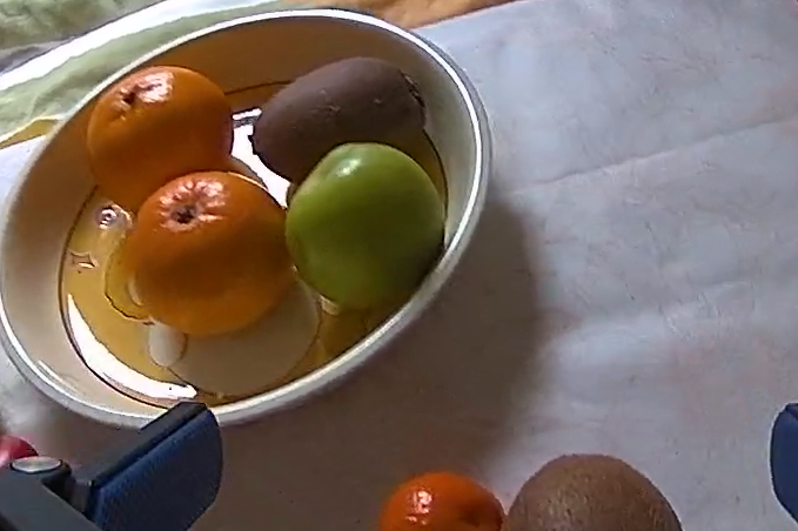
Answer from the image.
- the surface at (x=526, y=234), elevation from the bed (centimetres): 0
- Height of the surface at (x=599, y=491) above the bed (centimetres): 3
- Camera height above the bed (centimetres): 25
